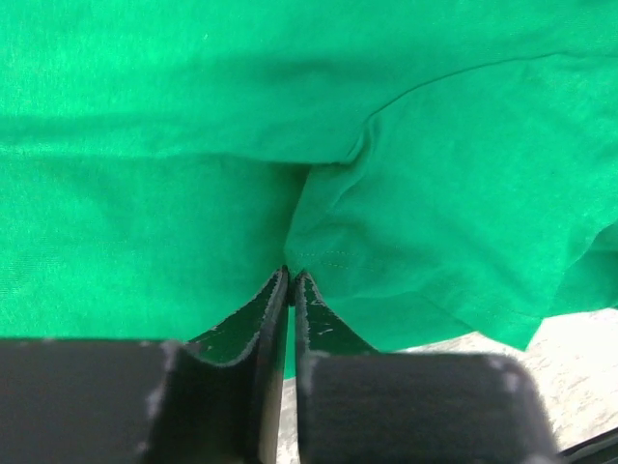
Estimate the camera's range to the green cloth at (193, 145). No need to be exact. Around 13 centimeters
What's the distance from my viewpoint to the point at (165, 188)? No need to be exact. Around 14 centimeters
what depth is the point at (610, 177) at
No need to be exact. Around 19 centimeters
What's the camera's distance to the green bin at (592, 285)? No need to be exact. Not in view
